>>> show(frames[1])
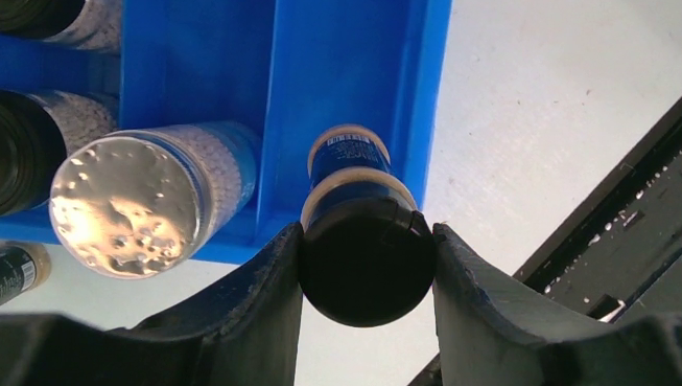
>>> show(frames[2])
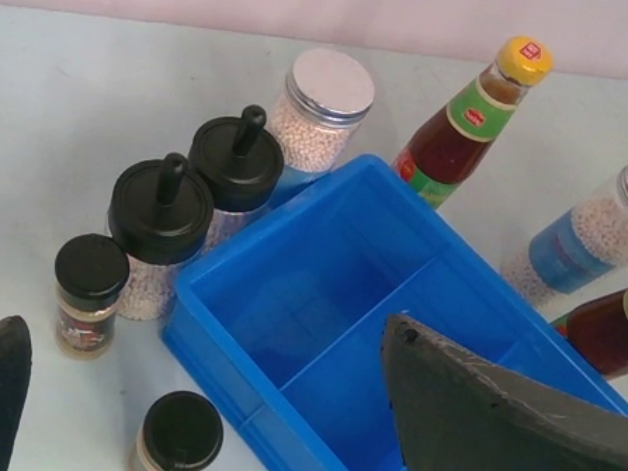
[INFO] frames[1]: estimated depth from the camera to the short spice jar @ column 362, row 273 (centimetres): 12.8
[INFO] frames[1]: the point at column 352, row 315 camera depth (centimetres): 13.2
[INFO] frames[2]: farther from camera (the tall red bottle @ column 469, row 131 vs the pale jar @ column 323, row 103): tall red bottle
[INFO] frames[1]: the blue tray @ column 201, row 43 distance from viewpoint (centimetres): 30.8
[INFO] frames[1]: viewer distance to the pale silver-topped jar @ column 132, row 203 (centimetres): 17.5
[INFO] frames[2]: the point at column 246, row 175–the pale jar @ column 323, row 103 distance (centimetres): 6.5
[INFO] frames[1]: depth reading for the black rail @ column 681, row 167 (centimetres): 31.9
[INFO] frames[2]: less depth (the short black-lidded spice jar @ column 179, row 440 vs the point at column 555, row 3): short black-lidded spice jar @ column 179, row 440
